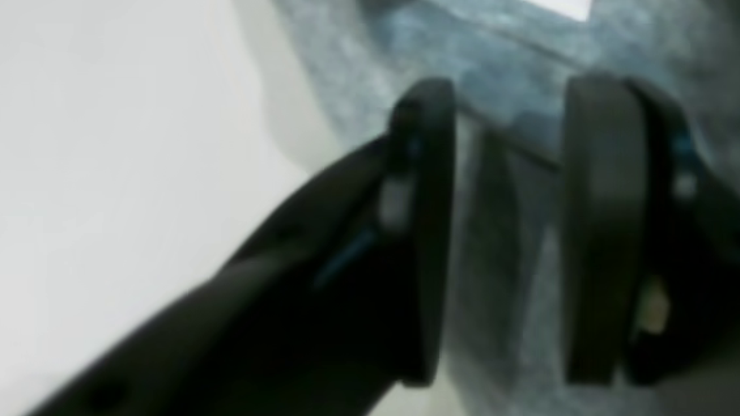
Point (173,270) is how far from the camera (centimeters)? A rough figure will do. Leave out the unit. 18
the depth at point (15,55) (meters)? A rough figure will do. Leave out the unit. 0.18
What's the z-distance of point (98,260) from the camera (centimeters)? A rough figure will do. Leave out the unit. 18
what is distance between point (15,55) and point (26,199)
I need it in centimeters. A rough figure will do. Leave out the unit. 3
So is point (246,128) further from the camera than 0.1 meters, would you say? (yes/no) yes
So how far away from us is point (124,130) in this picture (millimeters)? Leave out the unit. 177
